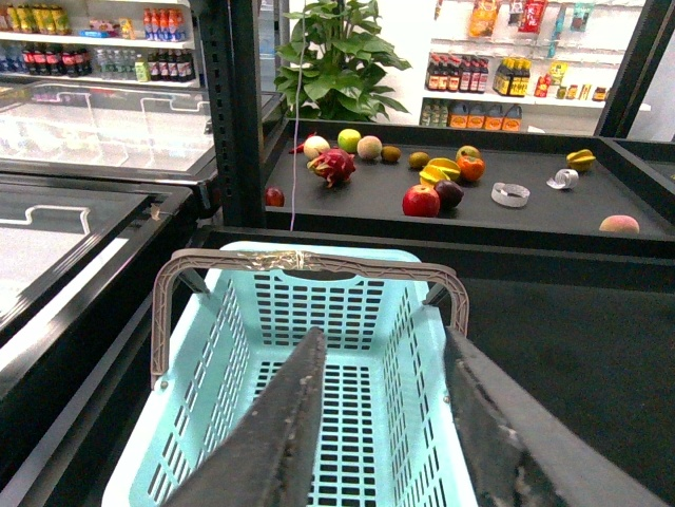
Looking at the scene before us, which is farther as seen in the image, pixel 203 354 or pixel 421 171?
pixel 421 171

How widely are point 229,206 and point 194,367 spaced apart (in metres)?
0.540

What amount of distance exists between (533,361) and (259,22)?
2.567 ft

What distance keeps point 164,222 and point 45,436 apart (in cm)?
39.5

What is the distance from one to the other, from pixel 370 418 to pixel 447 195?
73.3 centimetres

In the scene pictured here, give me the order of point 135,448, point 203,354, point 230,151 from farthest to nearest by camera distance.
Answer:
point 230,151, point 203,354, point 135,448

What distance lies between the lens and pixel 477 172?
134.4 centimetres

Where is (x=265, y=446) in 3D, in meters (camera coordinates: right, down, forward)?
(-0.011, 0.029, 0.065)

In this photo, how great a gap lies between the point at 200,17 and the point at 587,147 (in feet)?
4.872

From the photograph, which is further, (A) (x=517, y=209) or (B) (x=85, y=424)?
(A) (x=517, y=209)

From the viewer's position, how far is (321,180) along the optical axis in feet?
4.360

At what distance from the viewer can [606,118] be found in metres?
1.859

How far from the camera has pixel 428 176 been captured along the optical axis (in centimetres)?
127.3

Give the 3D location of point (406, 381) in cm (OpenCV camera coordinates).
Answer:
(8.9, 15.8, 54.3)

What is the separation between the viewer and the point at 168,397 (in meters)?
0.406

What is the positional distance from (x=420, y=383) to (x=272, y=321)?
280mm

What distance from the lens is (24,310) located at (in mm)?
565

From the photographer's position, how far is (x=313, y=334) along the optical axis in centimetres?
10.0

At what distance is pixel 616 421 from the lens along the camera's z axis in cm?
63.7

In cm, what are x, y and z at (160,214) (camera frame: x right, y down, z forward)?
(-33.4, -8.4, 79.5)

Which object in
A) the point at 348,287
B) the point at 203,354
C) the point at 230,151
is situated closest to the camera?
the point at 203,354

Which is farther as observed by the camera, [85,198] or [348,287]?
[85,198]

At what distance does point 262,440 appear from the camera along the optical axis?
0.066m
